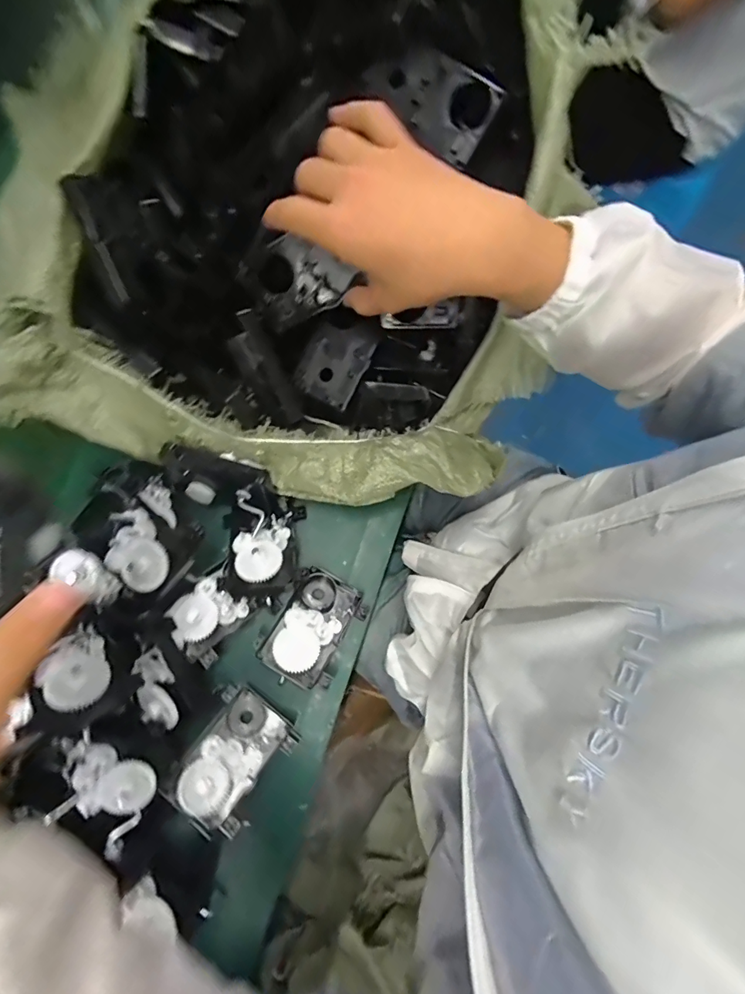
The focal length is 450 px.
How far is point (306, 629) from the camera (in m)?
0.39
